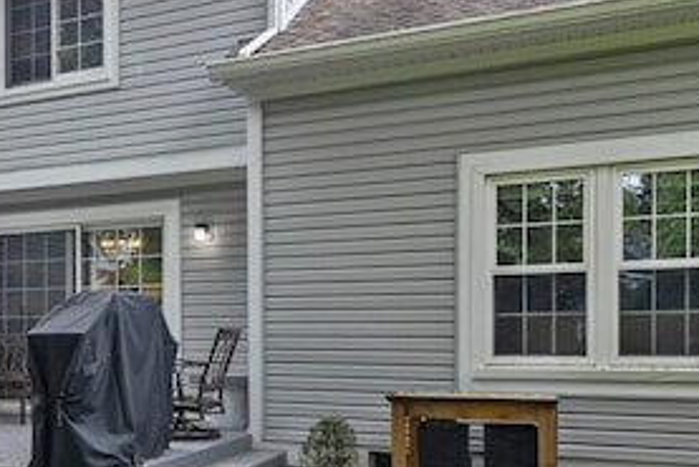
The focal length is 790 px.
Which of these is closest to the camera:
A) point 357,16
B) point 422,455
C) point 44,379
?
point 44,379

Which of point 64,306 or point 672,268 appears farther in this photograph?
point 672,268

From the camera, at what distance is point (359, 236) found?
6772 mm

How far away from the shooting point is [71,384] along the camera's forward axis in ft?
15.4

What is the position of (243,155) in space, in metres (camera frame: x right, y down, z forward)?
(-1.00, -0.72, 7.40)

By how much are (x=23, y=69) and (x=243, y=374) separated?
415cm

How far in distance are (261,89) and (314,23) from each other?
0.82 metres

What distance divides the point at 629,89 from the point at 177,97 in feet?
12.7

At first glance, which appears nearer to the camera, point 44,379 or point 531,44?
point 44,379

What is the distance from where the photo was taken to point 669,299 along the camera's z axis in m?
6.26

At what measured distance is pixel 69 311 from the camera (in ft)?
16.7

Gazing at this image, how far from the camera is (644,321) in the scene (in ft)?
20.6

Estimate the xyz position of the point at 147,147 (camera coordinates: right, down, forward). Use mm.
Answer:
(-2004, -856, 7743)

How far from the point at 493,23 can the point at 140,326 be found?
10.9 ft

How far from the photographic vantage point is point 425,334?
21.5ft

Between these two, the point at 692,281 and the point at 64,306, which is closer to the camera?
the point at 64,306

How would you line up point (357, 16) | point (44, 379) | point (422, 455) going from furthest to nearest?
1. point (357, 16)
2. point (422, 455)
3. point (44, 379)

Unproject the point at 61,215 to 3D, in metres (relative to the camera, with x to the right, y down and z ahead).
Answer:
(-3.14, -0.22, 8.31)

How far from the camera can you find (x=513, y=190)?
21.7ft

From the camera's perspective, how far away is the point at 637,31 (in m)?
6.31

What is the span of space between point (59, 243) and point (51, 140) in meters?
1.15

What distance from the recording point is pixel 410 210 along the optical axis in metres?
6.70

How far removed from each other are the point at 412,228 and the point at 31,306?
4446mm
